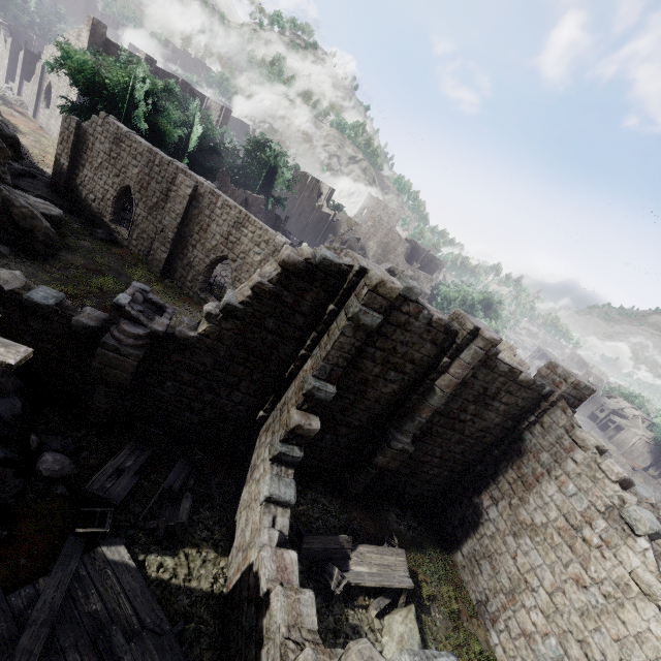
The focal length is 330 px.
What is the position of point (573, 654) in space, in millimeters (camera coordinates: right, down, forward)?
(6715, 8940, 9125)

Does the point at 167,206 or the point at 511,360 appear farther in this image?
the point at 511,360

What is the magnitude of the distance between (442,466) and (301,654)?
33.8 ft

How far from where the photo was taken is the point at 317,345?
32.3 ft

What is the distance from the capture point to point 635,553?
29.2 feet

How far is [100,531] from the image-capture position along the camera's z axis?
7297 mm

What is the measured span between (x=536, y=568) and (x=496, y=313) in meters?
68.1

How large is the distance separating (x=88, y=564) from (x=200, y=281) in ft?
52.7

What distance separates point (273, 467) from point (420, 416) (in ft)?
17.4

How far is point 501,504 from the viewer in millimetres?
12492

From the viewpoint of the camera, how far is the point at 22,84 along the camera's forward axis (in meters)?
40.4

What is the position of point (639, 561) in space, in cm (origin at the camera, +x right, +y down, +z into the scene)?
(822, 613, 878)

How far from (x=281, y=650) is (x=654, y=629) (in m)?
9.43

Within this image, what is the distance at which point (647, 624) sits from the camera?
8.23 m

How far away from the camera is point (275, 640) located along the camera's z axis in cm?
552

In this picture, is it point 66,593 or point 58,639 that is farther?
point 66,593

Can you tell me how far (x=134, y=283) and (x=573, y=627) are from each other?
15.8 meters

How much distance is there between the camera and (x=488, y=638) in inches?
436

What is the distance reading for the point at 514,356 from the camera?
33.4 m

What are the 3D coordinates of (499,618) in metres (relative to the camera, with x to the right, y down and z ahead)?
(5.63, 9.59, 11.02)

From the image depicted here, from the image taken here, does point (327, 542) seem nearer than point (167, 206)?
Yes

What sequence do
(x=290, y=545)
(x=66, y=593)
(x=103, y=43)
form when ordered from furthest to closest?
(x=103, y=43)
(x=290, y=545)
(x=66, y=593)

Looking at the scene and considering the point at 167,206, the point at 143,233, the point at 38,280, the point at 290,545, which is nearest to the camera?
the point at 290,545
